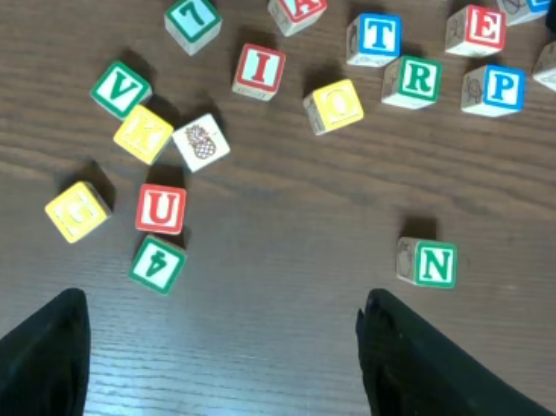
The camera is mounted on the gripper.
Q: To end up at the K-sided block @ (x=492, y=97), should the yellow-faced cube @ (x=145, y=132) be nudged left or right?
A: Right.
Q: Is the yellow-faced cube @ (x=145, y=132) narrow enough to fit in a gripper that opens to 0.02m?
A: No.
